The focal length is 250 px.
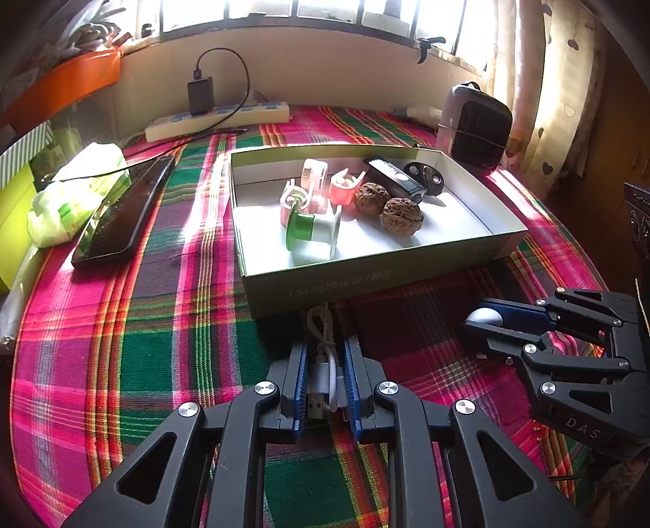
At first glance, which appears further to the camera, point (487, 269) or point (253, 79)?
point (253, 79)

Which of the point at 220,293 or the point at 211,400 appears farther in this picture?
the point at 220,293

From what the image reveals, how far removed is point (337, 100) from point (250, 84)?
0.20 meters

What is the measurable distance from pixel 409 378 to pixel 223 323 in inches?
4.22

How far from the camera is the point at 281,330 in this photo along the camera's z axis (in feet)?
0.44

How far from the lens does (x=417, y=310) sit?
0.15m

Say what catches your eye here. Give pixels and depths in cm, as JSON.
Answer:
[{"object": "green-walled box", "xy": [366, 280], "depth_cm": 13.7}, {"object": "plaid cloth", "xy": [163, 325], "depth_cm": 12.4}, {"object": "black phone", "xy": [122, 215], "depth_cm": 16.6}, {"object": "small heater", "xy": [475, 126], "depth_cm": 25.7}, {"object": "green spool", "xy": [309, 228], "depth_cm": 15.0}, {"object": "power strip", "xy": [269, 115], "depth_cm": 34.3}]

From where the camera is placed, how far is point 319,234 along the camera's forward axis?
0.15m

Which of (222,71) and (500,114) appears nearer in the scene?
(500,114)

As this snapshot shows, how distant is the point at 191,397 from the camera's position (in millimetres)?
102

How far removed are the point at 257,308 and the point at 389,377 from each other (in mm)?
78

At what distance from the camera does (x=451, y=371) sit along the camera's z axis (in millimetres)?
126

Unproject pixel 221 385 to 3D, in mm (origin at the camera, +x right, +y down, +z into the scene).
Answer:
(-52, 55, 110)

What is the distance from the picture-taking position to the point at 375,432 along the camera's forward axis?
0.216 feet

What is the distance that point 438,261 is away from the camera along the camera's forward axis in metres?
0.15

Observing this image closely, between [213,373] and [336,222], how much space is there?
10.7cm

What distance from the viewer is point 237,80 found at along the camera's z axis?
0.37m

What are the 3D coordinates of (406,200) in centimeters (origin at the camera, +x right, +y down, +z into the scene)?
(6.1, -5.6, 17.4)
